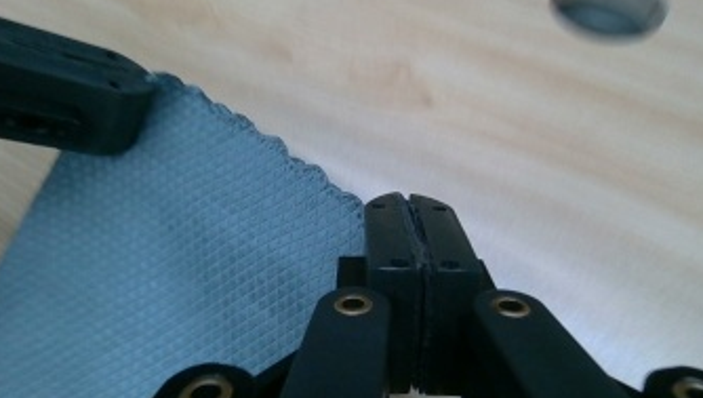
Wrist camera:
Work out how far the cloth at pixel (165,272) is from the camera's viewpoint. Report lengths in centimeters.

11.7

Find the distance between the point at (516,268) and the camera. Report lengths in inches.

5.9

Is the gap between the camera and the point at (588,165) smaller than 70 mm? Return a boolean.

false

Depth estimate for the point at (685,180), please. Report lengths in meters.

0.159

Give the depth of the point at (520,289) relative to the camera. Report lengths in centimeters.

14.5

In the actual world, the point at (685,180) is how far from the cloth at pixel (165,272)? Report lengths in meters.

0.174

